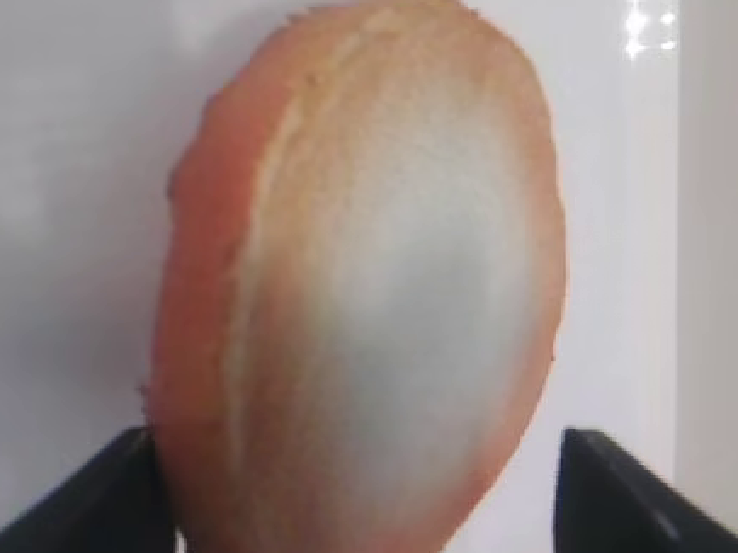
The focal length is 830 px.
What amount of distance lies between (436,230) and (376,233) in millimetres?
11

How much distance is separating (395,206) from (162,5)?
5.2cm

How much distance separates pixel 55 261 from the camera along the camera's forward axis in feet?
0.422

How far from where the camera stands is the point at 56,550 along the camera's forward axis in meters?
0.083

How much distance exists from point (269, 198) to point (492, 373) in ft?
0.162

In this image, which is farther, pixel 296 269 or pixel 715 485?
pixel 715 485

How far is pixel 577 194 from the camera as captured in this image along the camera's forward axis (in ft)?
0.608

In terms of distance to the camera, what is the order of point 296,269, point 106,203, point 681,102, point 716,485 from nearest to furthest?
point 296,269, point 106,203, point 681,102, point 716,485

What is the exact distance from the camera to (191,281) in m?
0.100

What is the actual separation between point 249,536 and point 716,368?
0.494 feet

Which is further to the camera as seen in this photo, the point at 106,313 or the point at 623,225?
the point at 623,225

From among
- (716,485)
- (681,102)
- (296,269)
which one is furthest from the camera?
(716,485)

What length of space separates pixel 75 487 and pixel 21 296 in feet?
0.138

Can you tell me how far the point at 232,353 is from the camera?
97 millimetres

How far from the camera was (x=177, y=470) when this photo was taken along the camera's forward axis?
10.5 cm

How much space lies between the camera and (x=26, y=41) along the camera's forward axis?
0.119 metres

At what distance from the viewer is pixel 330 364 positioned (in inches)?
4.13

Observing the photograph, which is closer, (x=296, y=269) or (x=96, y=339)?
(x=296, y=269)

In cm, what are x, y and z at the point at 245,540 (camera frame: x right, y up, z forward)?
(-1.5, -3.3, 10.4)

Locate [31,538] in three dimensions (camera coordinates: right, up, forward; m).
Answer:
(-0.035, -0.027, 0.086)

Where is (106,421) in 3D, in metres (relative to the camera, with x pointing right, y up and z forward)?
(-0.044, -0.024, 0.140)

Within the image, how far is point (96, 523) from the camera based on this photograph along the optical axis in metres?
0.090

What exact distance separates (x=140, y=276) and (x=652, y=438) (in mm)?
149
